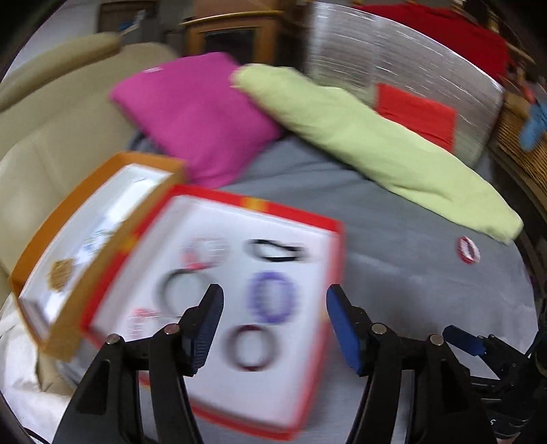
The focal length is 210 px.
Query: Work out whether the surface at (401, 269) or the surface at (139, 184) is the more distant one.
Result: the surface at (139, 184)
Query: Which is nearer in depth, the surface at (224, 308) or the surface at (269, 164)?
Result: the surface at (224, 308)
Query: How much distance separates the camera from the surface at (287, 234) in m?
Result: 0.283 meters
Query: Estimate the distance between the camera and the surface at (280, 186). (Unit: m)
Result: 0.359 meters
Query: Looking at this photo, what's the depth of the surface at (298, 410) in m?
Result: 0.144 meters
